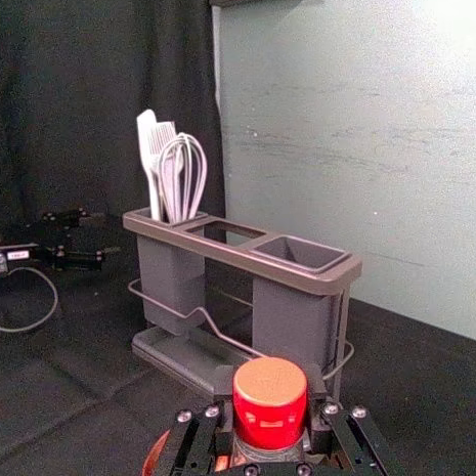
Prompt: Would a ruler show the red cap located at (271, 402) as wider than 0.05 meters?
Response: nope

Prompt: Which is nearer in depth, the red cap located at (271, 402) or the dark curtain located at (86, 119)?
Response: the red cap

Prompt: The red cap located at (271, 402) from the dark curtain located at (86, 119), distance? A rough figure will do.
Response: 90 centimeters

